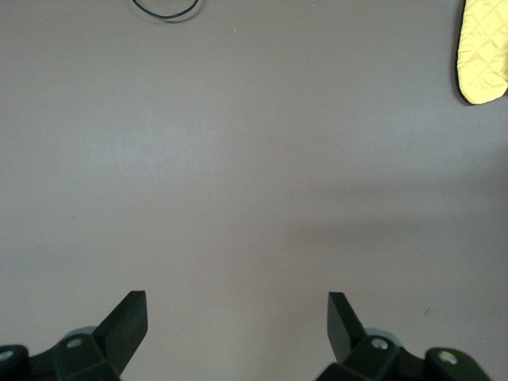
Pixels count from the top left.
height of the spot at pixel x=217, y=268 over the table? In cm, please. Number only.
0.0

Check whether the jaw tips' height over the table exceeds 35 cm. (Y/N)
Y

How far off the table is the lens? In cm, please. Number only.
60.8

